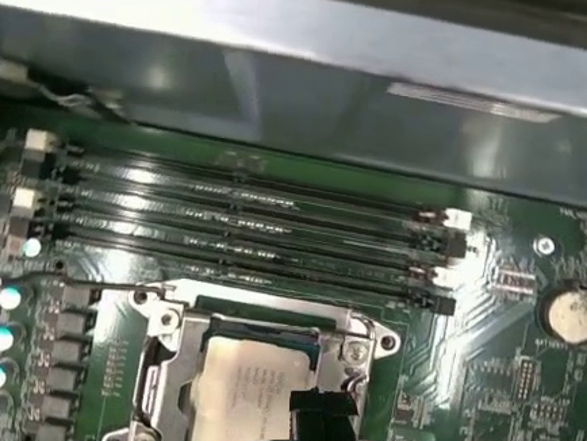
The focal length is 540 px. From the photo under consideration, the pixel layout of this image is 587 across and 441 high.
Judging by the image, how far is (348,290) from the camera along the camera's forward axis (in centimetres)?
20.3

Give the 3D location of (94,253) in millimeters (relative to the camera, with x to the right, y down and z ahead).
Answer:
(-75, 12, 201)

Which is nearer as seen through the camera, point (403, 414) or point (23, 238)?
point (23, 238)

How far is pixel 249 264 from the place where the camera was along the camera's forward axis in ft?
0.66

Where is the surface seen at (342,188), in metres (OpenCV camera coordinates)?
(0.019, -0.012, 0.202)

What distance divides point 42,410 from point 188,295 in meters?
0.07

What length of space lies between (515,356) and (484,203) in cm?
6.0

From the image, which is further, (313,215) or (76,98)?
(313,215)

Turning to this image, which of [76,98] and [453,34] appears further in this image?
[76,98]

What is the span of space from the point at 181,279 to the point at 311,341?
0.176ft

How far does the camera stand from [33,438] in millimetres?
201

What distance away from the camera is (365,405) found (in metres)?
0.20

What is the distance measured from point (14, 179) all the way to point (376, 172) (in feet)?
0.45

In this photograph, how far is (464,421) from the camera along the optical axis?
0.21 m

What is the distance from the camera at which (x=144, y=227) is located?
200mm

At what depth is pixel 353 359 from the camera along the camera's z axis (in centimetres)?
19.8

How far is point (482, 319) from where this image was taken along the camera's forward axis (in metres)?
0.21
